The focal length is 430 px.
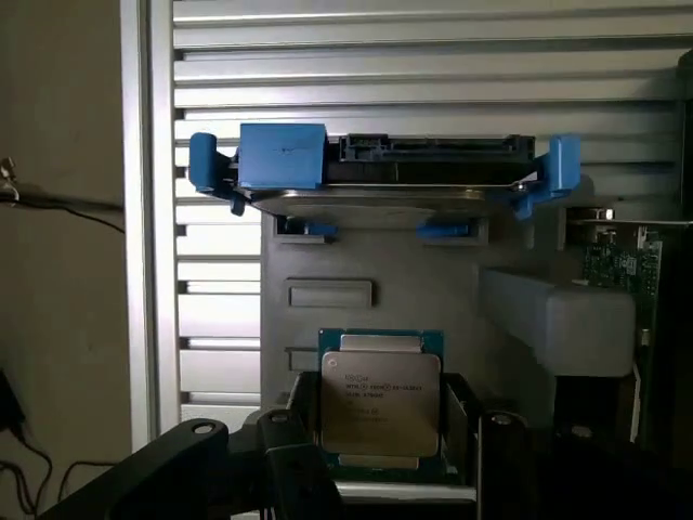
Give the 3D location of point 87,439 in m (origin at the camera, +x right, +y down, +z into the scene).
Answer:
(-0.744, 0.501, 1.212)

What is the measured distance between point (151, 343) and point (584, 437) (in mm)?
284

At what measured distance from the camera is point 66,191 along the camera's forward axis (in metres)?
1.180

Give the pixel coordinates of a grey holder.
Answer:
[433, 288]

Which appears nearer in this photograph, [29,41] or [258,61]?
[258,61]

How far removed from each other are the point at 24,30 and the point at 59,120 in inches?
10.36

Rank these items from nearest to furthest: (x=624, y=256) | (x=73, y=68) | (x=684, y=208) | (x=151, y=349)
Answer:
(x=624, y=256) < (x=684, y=208) < (x=151, y=349) < (x=73, y=68)

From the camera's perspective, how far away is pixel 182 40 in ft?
0.944

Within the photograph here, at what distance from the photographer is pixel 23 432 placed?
1.229 metres

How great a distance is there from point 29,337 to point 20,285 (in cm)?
15.2

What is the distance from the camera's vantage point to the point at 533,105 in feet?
0.909

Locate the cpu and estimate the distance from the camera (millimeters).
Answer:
(378,403), 141 millimeters

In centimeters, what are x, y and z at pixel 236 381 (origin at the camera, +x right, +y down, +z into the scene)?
(-7.6, 8.2, 29.7)

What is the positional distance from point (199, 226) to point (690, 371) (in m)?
0.332

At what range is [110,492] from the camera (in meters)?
0.076

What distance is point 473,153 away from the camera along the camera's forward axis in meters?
0.130

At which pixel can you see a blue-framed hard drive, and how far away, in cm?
(378, 173), 13.1 cm

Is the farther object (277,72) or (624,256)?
(277,72)

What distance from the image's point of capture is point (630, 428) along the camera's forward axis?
206 mm

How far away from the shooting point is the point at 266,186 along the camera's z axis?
128 mm
